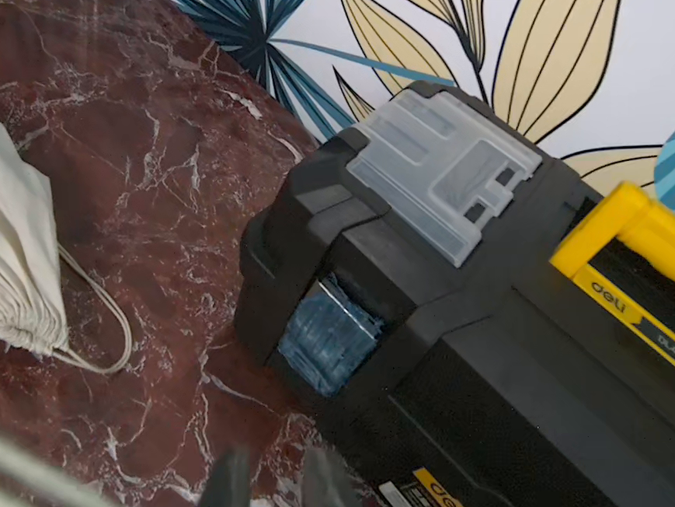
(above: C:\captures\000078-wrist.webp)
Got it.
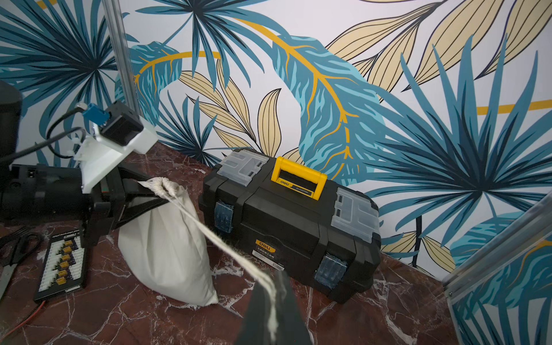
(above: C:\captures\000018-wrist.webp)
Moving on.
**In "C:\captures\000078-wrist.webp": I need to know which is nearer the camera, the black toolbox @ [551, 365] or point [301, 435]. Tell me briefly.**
the black toolbox @ [551, 365]

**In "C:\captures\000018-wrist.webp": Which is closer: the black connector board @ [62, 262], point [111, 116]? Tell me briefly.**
Should be point [111, 116].

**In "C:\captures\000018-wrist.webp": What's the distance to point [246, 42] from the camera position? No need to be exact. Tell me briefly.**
Estimated at 20 inches.

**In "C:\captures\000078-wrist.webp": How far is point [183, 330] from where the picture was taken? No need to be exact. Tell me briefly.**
Looks like 16 inches.

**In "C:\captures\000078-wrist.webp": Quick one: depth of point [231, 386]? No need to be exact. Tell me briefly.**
Point [231, 386] sits about 16 inches away.

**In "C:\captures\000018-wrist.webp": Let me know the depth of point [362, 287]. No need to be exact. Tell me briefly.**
That's 15 inches.

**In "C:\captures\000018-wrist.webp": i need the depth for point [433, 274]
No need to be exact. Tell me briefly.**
Its depth is about 23 inches.

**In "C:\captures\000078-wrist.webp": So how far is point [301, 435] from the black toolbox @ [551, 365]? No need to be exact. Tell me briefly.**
That's roughly 8 inches.

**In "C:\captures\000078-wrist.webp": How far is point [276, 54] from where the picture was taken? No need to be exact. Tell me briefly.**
Its depth is about 22 inches.

